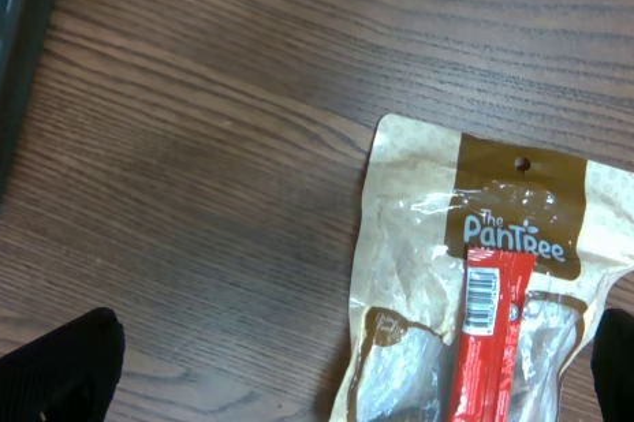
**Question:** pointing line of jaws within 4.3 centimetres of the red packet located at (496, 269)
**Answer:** no

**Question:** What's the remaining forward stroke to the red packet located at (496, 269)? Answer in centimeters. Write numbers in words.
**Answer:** ten centimetres

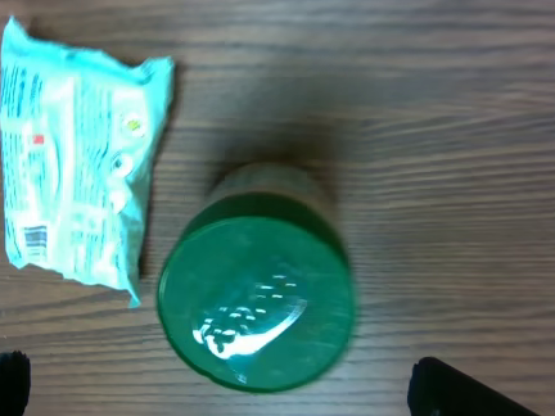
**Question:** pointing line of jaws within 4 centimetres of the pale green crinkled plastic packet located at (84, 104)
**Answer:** no

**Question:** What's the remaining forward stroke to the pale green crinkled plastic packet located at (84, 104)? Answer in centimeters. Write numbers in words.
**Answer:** eleven centimetres

